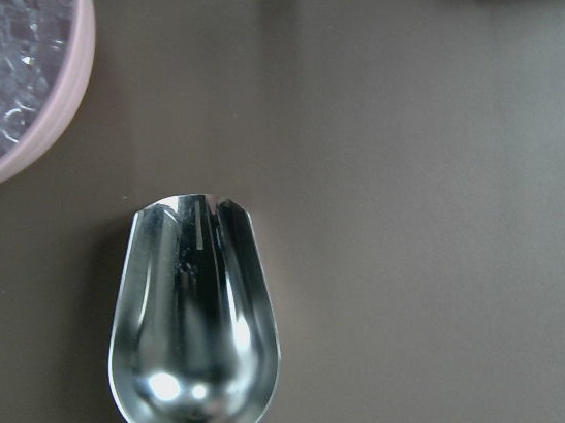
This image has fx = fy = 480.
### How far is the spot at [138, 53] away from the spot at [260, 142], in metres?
0.098 m

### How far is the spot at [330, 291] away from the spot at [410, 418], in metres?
0.101 m

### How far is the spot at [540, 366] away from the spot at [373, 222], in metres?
0.150 m

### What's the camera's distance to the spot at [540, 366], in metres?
0.322 m

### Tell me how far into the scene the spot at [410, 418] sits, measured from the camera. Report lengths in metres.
0.317 m

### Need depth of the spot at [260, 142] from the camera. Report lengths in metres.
0.314 m

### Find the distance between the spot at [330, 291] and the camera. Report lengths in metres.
0.315 m

